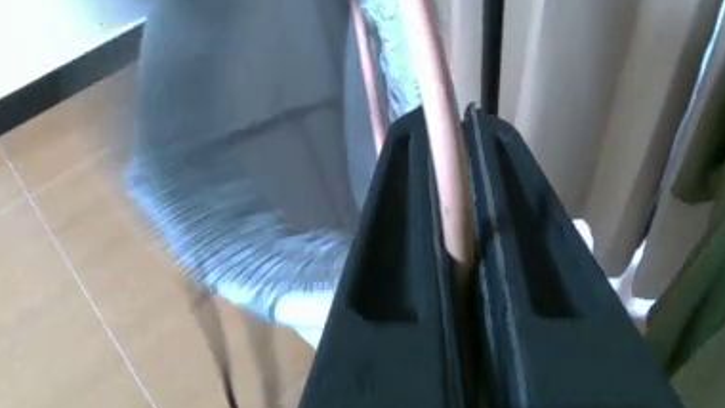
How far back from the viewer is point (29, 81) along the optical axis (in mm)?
1671

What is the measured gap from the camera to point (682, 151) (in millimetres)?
802

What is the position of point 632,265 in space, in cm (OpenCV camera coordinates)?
(48.9, 11.2, 110.4)

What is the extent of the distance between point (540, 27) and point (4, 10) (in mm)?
1344

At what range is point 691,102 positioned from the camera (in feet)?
2.47

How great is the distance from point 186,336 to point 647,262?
2.765ft

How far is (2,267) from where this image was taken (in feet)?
4.55

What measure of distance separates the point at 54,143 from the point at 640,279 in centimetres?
136.6

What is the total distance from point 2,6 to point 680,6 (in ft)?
5.00

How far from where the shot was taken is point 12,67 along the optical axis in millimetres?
1620

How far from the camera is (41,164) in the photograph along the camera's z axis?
1.53 metres

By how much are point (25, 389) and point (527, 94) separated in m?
1.06

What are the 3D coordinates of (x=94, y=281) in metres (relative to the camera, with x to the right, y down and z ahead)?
(-0.543, 0.155, 1.315)

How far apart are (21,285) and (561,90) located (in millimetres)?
1154

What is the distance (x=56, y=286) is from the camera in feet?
4.36

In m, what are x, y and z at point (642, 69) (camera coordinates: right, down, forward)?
(0.355, -0.170, 0.755)

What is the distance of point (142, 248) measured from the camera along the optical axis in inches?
52.56

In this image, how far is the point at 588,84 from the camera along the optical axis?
31.39 inches
